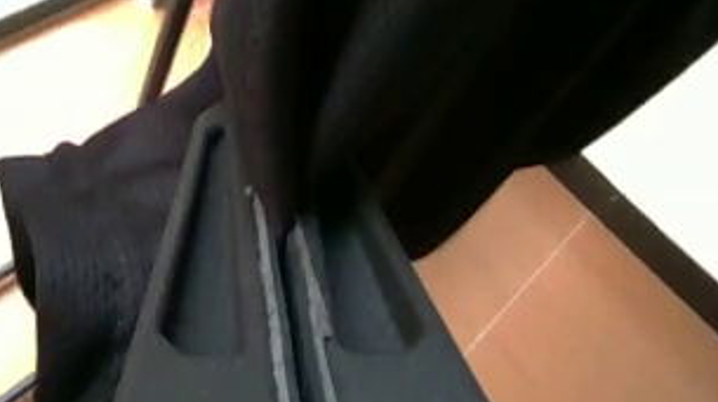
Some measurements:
Can you tell how far point (674, 363) is from the camera? (Unit: metres) No need to be exact.

around 1.6 m

Please report the distance between the lens and point (509, 262). (Unit: metres) No need to be exact.

around 1.6 m

From this vantage point, how far off is point (592, 360)? (Unit: metres) No need to be exact.

around 1.5 m

how far point (509, 262) from point (674, 363)
(Unit: metres) No need to be exact.

around 0.4 m

Find the distance between point (700, 278) and the camera. (Unit: metres) No need to be exact.

around 1.7 m

Need depth of point (27, 106) from the camera. (Unit: metres) No need to be exact.

around 1.3 m

How far into the scene is point (443, 280), counting from the camera? (Unit: metres) No need to be exact.

around 1.5 m

